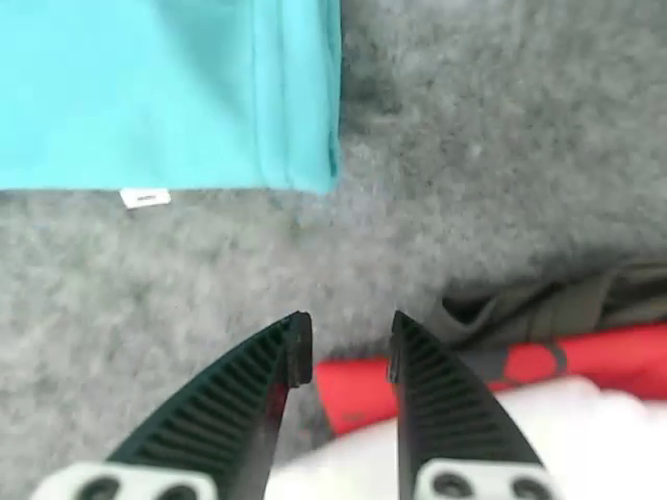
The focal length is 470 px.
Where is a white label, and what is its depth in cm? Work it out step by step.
Position in the image: (136, 198)
Edge pixels: (122, 198), (170, 198)
Apparent span = 170 − 122 = 48 px
True span ≈ 1.4 cm
Distance from the camera = focal length × true span / apparent span = 470 × 1.4 / 48 = 13.7 cm
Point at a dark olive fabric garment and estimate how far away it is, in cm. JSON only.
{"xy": [623, 296], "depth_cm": 14.5}
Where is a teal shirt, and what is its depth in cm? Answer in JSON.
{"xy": [177, 94], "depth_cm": 11.1}
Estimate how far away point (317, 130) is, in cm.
11.3
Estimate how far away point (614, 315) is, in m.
0.144
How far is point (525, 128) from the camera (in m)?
0.146
